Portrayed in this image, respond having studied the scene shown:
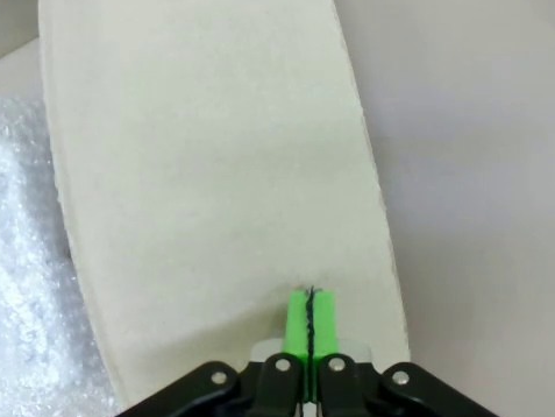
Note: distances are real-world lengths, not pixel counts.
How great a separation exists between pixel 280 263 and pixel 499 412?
0.612 feet

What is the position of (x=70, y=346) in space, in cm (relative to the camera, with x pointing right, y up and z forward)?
(-10.7, -7.1, 18.8)

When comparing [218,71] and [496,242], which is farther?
[496,242]

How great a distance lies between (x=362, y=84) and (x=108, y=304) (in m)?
0.16

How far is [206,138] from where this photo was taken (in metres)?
0.14

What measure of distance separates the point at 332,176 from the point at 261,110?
0.109 ft

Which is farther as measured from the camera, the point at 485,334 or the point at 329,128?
the point at 485,334

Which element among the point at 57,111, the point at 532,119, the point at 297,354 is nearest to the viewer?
the point at 297,354

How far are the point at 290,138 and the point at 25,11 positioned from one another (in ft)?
0.66

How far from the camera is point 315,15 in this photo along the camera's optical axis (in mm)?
138

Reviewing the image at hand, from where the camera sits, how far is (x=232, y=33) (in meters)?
0.14

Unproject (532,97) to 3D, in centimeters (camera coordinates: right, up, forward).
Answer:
(14.1, 6.1, 19.4)

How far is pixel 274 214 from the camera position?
0.14m

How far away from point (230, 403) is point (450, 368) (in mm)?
168

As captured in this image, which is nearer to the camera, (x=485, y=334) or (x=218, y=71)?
(x=218, y=71)

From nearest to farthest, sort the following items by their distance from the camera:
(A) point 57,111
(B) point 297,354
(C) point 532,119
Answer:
1. (B) point 297,354
2. (A) point 57,111
3. (C) point 532,119

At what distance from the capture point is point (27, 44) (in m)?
0.24

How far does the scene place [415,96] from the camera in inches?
8.11

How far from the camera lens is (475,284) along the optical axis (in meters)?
0.21

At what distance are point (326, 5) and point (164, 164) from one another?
82 mm

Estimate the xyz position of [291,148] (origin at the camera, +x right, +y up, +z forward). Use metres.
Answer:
(0.005, 0.020, 0.140)

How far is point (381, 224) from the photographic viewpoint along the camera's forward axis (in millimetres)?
145

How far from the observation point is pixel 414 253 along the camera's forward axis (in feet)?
0.70
